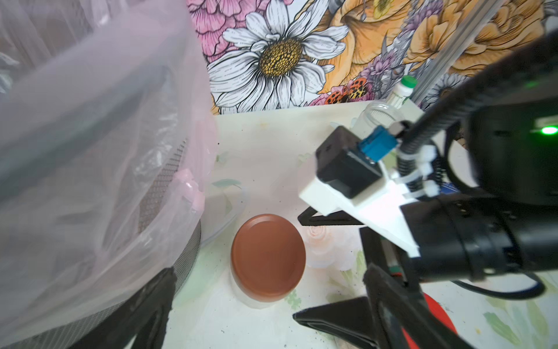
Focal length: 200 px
Should the operator aim the camera further left or right to push the thin plastic liner out of the frame sooner? Right
From the camera's perspective, is 'to the left of the brown lid' a wrong description of where the thin plastic liner is? No
If a tool sweeps the brown lid rightward in the camera image, does the brown lid get closer to the white bottle at (402, 91)? Yes
